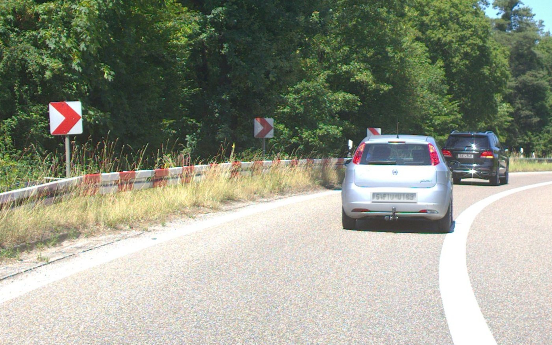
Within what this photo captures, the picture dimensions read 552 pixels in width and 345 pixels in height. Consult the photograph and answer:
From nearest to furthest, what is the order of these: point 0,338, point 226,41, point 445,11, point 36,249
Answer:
point 0,338
point 36,249
point 226,41
point 445,11

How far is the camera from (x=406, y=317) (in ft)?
35.4

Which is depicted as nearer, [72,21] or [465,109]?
[72,21]

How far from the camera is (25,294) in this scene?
11.4 m

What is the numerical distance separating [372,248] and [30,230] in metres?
4.29

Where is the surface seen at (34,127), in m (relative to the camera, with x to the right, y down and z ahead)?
(-4.49, -0.84, 25.23)

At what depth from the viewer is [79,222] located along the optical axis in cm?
1723

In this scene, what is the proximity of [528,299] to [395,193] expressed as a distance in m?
7.22

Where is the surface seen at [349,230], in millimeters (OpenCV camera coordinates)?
(1065, 840, 19539)

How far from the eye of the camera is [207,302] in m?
11.3

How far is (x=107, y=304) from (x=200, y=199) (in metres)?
12.5

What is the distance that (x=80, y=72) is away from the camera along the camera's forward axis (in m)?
25.3

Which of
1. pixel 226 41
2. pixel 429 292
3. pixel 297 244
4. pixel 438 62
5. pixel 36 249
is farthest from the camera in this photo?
pixel 438 62

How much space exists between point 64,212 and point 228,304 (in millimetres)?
6160

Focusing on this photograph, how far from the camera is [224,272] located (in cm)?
1351

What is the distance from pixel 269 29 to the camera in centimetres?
3576

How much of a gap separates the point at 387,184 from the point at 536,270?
4895mm

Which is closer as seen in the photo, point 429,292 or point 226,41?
point 429,292

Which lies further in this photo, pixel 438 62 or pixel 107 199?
pixel 438 62

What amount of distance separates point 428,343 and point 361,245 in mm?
7869

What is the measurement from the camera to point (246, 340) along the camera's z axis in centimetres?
953

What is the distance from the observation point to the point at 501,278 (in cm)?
1387

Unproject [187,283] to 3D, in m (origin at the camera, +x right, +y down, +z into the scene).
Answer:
(-0.82, 1.03, 12.61)
